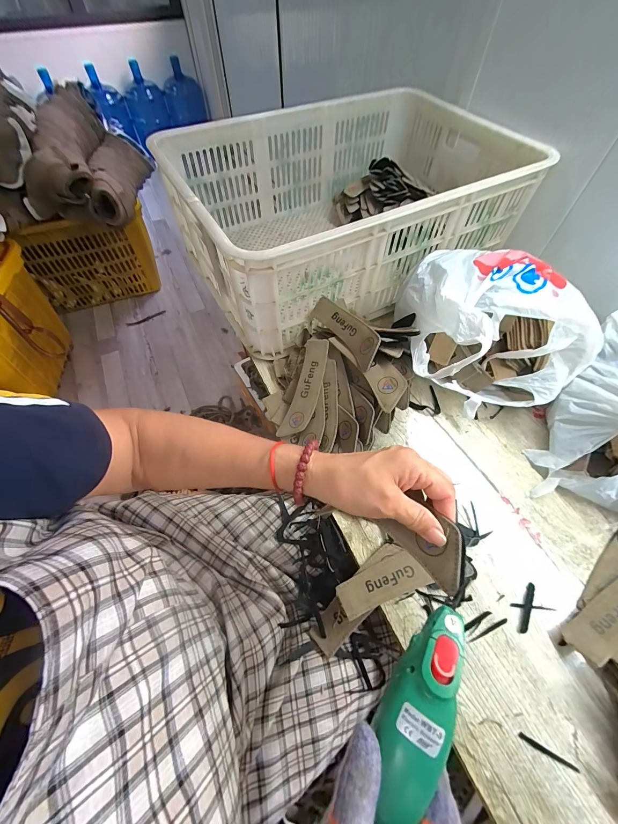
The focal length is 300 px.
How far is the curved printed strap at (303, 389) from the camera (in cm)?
45.0
